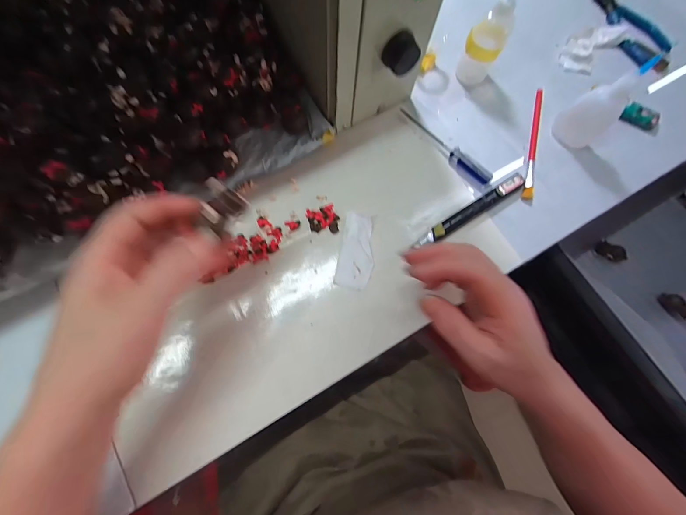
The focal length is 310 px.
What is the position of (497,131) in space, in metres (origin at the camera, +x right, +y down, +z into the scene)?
(0.177, -0.144, 0.356)

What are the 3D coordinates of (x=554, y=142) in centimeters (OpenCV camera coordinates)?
(23.3, -12.7, 34.3)

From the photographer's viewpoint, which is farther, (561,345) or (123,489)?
(561,345)

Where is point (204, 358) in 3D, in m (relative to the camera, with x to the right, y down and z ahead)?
(-0.125, 0.090, 0.279)

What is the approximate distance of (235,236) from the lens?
305 millimetres

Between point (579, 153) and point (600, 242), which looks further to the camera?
point (600, 242)

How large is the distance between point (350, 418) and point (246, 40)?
16.41 inches

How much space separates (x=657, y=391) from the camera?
0.35 meters

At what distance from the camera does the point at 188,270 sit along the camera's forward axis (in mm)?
187

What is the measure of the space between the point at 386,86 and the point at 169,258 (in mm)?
277

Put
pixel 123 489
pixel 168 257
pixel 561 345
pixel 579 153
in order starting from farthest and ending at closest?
pixel 561 345 > pixel 579 153 > pixel 123 489 > pixel 168 257

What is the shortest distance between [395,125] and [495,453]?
424 millimetres

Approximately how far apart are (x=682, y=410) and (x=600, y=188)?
0.26 metres

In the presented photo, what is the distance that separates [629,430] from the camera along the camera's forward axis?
41.7 centimetres

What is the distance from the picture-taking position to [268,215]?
0.31 m

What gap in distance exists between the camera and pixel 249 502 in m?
0.35

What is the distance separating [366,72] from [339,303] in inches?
8.49

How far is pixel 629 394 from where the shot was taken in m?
0.39

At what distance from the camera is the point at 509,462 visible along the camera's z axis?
0.38 meters

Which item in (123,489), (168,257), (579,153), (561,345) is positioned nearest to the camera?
(168,257)

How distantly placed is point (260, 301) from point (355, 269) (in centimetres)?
9.4

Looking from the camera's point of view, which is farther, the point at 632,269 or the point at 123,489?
the point at 632,269

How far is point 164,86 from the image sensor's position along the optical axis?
29.9cm
